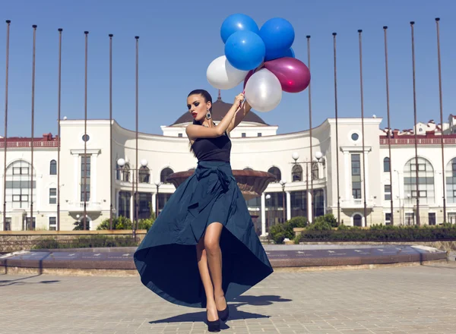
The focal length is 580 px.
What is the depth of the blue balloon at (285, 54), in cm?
547.3
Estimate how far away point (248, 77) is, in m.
5.500
